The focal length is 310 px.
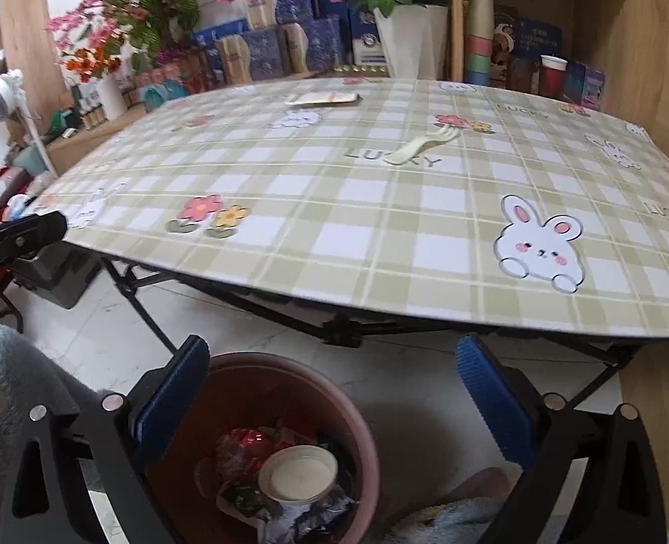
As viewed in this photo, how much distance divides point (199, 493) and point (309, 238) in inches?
15.27

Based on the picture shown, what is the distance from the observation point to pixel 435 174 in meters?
0.255

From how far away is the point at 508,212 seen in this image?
210 millimetres

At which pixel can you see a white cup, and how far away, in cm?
(299, 475), 30.8 cm

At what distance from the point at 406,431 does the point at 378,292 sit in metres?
0.507

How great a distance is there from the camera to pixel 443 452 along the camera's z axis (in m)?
0.510

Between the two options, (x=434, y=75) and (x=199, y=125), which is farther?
(x=434, y=75)

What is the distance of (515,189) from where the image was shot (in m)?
0.231

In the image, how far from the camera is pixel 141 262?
215mm

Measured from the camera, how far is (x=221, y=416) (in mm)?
380

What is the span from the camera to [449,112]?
1.212ft

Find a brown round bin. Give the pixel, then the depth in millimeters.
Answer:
(359, 428), 262 millimeters

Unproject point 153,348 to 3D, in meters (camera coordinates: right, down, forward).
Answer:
(-0.497, 0.219, 0.732)

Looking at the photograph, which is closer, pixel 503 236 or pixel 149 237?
pixel 503 236

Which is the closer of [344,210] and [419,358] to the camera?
[344,210]

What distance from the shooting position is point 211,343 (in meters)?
0.735

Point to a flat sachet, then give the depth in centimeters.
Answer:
(324, 99), 40.6 centimeters

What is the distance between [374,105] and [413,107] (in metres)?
0.057

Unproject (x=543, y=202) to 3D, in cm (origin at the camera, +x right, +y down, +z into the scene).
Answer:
(17.8, -5.6, 21.5)

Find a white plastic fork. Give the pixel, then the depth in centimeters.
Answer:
(408, 151), 28.3 centimeters

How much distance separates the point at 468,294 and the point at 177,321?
0.826 meters

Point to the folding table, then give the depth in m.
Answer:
(384, 302), 0.169 m
